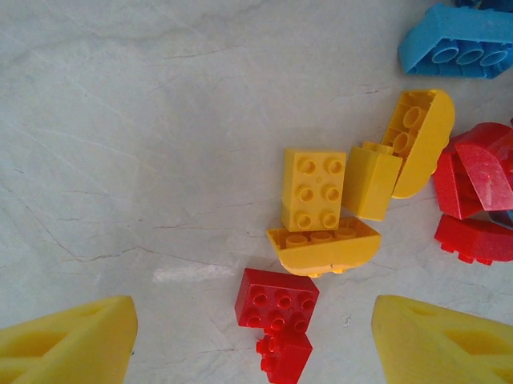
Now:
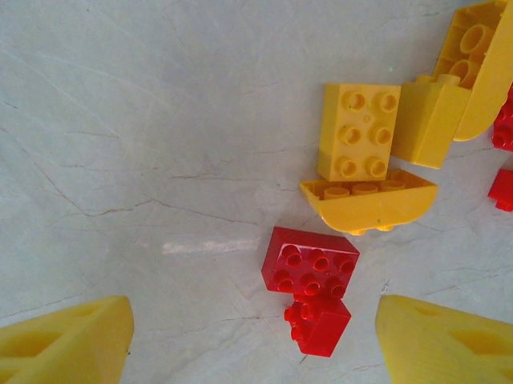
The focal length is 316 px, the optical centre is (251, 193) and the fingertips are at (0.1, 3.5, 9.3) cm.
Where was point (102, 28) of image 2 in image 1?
[97, 109]
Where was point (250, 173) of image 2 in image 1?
[223, 223]
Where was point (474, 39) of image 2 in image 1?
[413, 117]
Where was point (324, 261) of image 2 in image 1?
[287, 299]
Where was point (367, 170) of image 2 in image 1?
[321, 221]
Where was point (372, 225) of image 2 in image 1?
[326, 269]
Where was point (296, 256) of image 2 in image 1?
[262, 296]
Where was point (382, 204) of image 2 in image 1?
[334, 251]
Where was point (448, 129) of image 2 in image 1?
[386, 189]
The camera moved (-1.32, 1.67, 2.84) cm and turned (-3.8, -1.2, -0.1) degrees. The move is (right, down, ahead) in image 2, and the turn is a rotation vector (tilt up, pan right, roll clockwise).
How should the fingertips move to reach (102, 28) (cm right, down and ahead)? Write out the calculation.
In image 1: (97, 109)
Lens distortion: small
Corrected for the turn = (97, 109) rotated by (3.8, 1.2, 0.1) degrees = (102, 87)
Parallax in y = 87 - 28 = 59 px
Pixels from centre = 87 - 193 = -106 px
Depth = (focal length * move down - pixels from centre * move ahead) / parallax = (316 * 1.67 - (-106) * 2.84) / 59 = (527.72 - (-301.04)) / 59 = 828.76 / 59 = 14.0 cm
Right of the camera ≈ -6.8 cm
Down from the camera ≈ -7.4 cm
From the fingertips = (right, down, depth) - fingertips = (-6.8, -7.4, 14.0) - (0.1, 3.5, 9.3) = (-6.9, -10.9, 4.7) cm
Is that point where the fingertips would close? no
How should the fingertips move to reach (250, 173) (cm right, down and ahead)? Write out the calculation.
In image 1: (223, 223)
Lens distortion: small
Corrected for the turn = (223, 223) rotated by (3.8, 1.2, 0.1) degrees = (230, 202)
Parallax in y = 202 - 173 = 29 px
Pixels from centre = 202 - 193 = 9 px
Depth = (focal length * move down - pixels from centre * move ahead) / parallax = (316 * 1.67 - 9 * 2.84) / 29 = (527.72 - 25.56) / 29 = 502.16 / 29 = 17.3 cm
Right of the camera = (x - centre x) * depth / focal length = (250 - 251) * 17.3 / 316 = -0.1 cm
Down from the camera = (y - centre y) * depth / focal length = (173 - 193) * 17.3 / 316 = -1.1 cm
From the fingertips = (right, down, depth) - fingertips = (-0.1, -1.1, 17.3) - (0.1, 3.5, 9.3) = (-0.2, -4.6, 8.0) cm
Is that point where the fingertips would close? no
